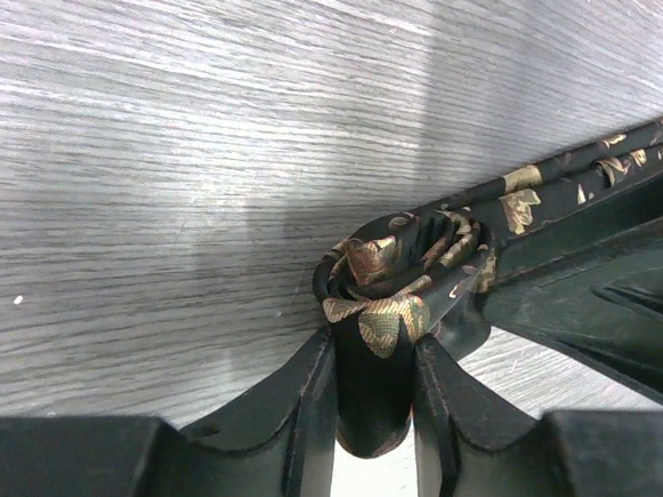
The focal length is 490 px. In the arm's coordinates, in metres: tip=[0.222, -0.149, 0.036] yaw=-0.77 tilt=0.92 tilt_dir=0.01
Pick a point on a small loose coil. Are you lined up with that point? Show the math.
Small loose coil: at (399, 257)
Where the gripper would land if lowered vertically: (322, 314)
Gap right in the image ≈ 0.003 m
Gap up in the image ≈ 0.025 m
Image right, in the arm's axes = (cos(yaw), sin(yaw)) = (cos(-0.77), sin(-0.77)) = (0.718, -0.696)
Image up, in the arm's axes = (-sin(yaw), cos(yaw)) = (0.696, 0.718)
Move = gap right × image right + gap up × image up = 0.003 × (0.718, -0.696) + 0.025 × (0.696, 0.718) = (0.020, 0.016) m
Target = tip + move = (0.222, -0.149) + (0.020, 0.016) = (0.242, -0.133) m
Length of the move = √(0.020² + 0.016²) = 0.026 m
Lined up (within 0.02 m)? 0.026 ≥ 0.02, so no
